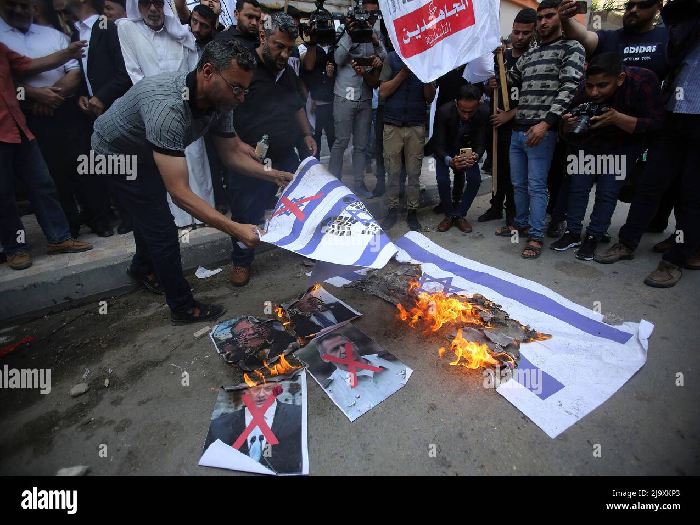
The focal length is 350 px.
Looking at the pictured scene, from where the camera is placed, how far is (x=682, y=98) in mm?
3085

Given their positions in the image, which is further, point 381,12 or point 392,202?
point 392,202

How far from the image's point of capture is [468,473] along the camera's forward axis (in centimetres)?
176

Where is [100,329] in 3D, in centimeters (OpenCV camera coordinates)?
(-218, 59, 303)

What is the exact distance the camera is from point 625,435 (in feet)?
6.25

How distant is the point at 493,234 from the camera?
15.5 ft

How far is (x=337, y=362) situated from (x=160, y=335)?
156 centimetres

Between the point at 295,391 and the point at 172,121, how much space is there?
6.33 feet

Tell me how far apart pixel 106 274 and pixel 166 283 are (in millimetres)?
1116

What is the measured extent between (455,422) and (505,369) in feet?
1.84

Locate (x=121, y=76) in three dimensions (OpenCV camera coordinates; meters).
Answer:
(-2.51, -2.04, 3.81)

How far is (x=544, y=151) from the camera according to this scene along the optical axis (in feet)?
12.9

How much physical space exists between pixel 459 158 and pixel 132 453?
430cm

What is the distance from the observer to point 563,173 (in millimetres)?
4587

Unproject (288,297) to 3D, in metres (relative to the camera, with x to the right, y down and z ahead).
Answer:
(-0.60, 0.34, 3.40)

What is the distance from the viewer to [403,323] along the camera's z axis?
2.94 metres

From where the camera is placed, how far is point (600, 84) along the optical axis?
337cm

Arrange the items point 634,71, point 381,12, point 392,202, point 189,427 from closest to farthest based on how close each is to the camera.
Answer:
point 189,427
point 634,71
point 381,12
point 392,202

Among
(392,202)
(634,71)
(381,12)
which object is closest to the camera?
(634,71)

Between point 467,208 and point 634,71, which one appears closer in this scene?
point 634,71

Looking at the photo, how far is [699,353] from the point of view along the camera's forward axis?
2472 millimetres

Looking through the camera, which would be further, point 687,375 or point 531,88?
point 531,88

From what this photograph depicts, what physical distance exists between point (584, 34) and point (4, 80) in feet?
19.6
